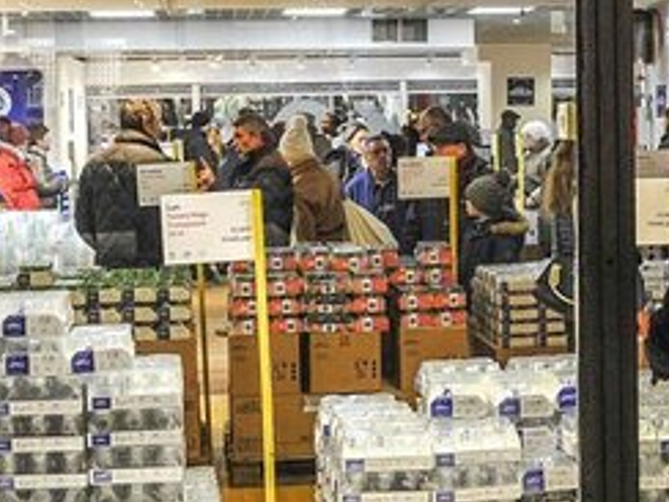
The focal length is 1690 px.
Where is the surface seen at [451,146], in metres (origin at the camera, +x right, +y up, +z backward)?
(0.73, 0.65, -10.58)

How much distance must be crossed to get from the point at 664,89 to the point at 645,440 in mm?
7736

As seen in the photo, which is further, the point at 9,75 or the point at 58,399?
the point at 9,75

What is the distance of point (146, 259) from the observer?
7873 millimetres

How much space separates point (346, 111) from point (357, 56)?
2.04ft

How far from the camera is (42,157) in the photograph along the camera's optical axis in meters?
12.8

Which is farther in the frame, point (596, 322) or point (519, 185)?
point (519, 185)

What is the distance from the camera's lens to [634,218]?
12.1 feet

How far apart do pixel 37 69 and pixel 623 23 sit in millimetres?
13815

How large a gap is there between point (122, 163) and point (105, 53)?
324 inches

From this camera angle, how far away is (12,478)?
4.94 meters

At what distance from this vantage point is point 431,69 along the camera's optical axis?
1642 cm

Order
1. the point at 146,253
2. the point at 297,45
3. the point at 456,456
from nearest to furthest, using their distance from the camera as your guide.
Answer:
the point at 456,456 → the point at 146,253 → the point at 297,45

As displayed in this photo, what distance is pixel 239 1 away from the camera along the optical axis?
1046 centimetres

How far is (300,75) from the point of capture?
54.0 feet

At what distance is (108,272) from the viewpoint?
7523mm

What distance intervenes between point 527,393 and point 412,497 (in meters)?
0.52

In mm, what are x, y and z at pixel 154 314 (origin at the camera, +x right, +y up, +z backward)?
(-772, -273, -7299)

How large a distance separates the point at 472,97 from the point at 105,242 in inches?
357

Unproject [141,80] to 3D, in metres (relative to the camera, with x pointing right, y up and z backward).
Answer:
(-1.84, 1.62, -16.28)

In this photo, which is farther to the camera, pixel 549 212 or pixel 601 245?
pixel 549 212

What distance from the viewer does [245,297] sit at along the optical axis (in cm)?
742

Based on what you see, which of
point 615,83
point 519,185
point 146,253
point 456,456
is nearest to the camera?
point 615,83
